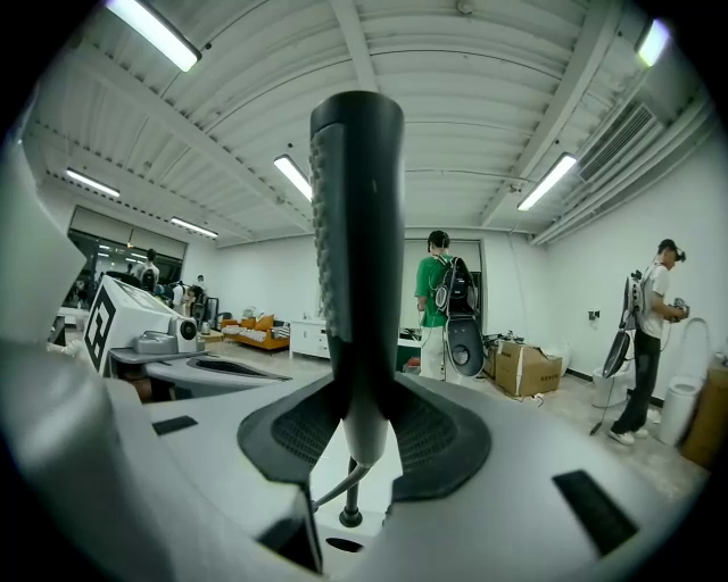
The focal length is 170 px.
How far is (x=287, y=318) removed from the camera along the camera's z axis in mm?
3845

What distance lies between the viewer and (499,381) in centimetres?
202.7

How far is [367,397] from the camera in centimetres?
7.3

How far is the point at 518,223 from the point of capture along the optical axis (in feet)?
8.917

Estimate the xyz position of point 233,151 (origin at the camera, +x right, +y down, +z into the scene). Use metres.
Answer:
(-1.769, -1.817, 1.573)

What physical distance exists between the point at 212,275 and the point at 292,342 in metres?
4.065

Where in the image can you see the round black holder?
(352, 518)

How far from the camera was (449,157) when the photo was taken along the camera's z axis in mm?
1749

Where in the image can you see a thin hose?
(336, 492)

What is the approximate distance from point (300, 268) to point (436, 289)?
11.123ft

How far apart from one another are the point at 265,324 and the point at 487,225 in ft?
17.351

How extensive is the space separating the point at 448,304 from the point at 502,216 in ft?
9.752

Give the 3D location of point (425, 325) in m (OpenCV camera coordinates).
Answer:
(0.480, 0.306, 1.339)

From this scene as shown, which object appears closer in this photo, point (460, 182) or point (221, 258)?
point (460, 182)

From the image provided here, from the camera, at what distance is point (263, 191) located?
230.7 centimetres

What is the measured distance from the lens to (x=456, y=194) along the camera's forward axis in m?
2.458

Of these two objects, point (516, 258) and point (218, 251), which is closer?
point (516, 258)

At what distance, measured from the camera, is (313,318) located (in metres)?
3.509
